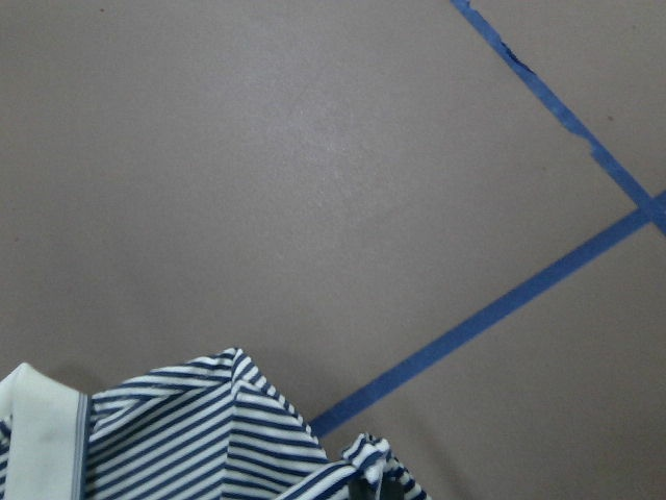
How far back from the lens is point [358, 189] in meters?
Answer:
0.269 metres
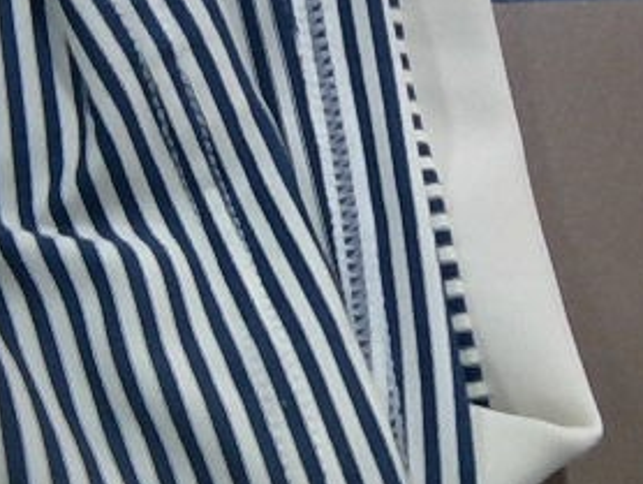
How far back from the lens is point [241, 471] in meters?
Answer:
0.182 metres
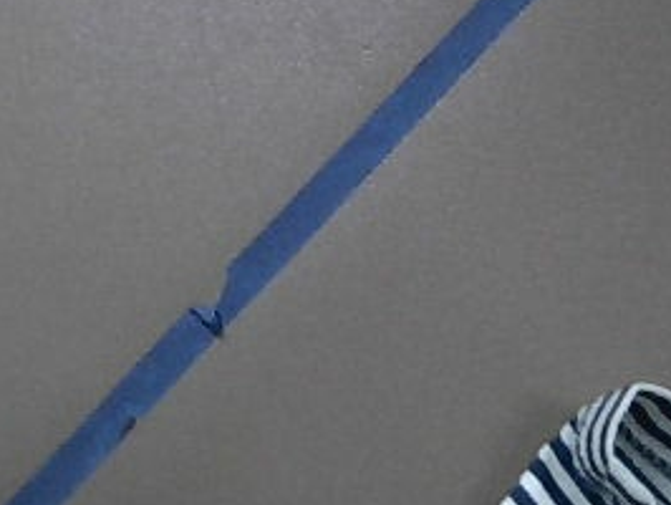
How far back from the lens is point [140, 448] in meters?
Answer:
0.259 metres
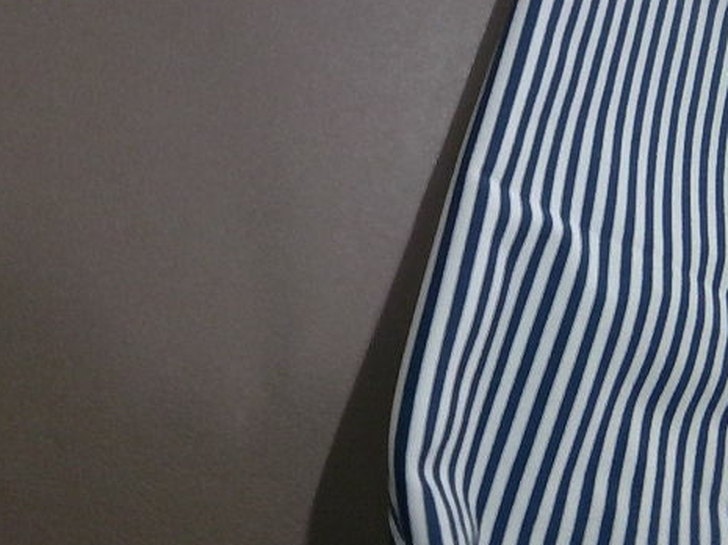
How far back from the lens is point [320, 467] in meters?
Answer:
0.159 metres
